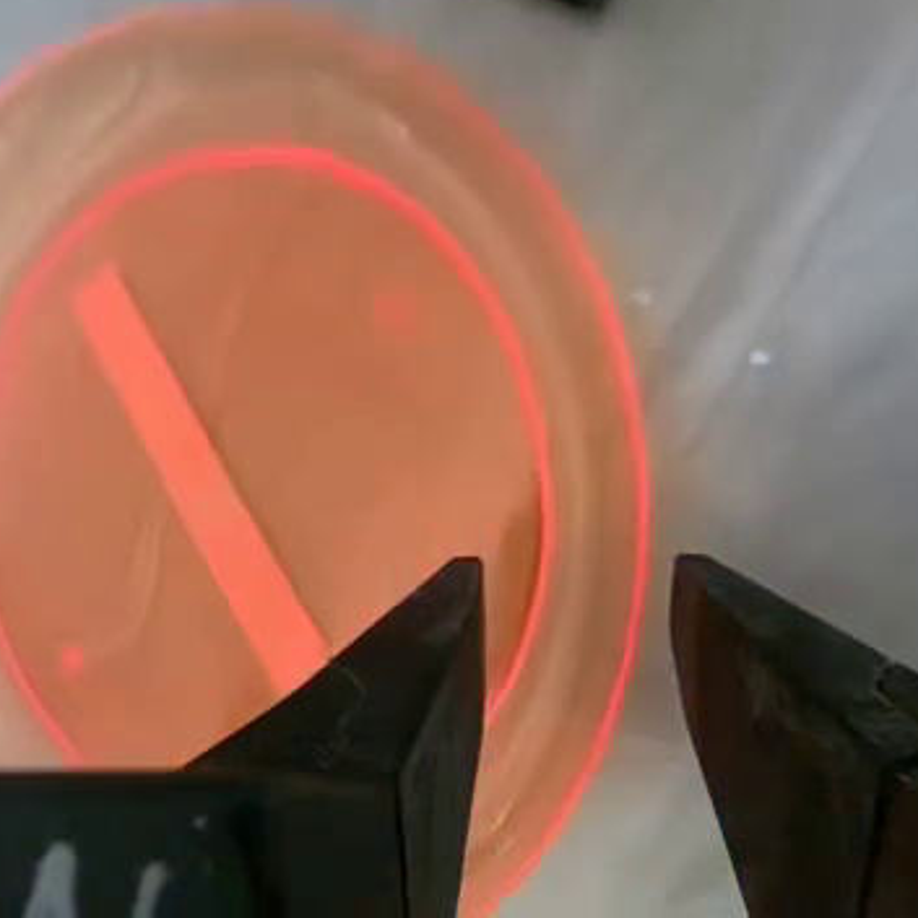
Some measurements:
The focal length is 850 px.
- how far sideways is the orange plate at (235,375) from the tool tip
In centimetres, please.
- 6.0 cm left
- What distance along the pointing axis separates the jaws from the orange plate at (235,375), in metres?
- about 0.053 m
